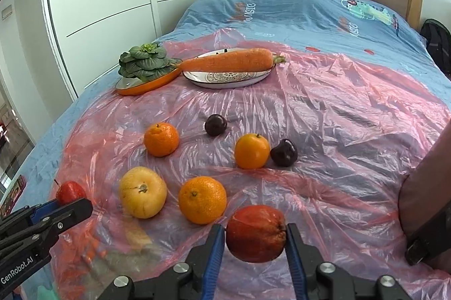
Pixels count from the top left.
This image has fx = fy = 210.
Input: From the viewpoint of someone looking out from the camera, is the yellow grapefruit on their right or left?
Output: left
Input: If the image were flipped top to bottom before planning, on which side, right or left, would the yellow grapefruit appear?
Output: left
